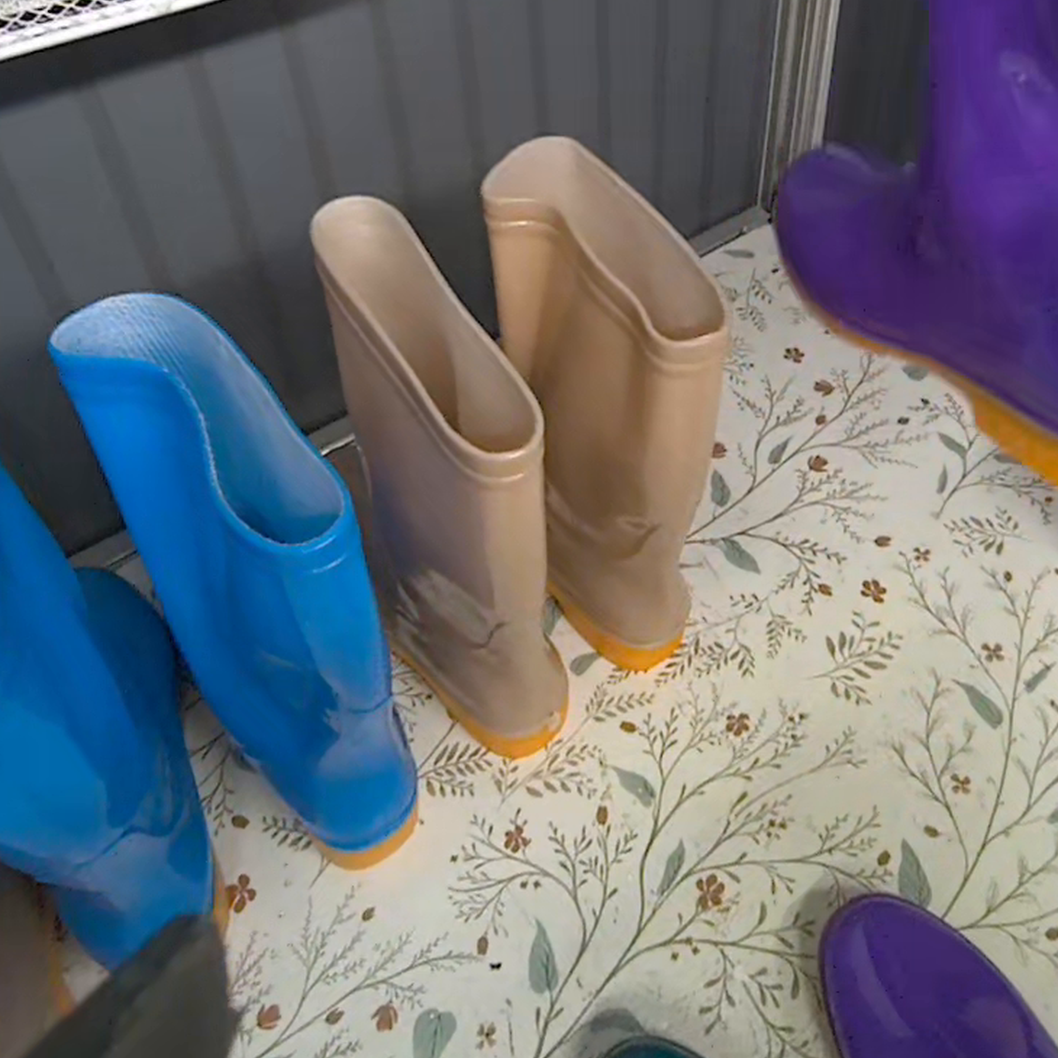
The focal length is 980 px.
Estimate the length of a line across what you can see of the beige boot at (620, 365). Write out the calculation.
Actual size ≈ 28.0 cm
Opposite edges: (586, 149), (666, 658)
Size in the image = √((666 − 586)² + (658 − 149)²) = 515 px
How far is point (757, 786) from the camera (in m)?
0.55
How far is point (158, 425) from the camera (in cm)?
38.4
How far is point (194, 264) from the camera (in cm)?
61.2
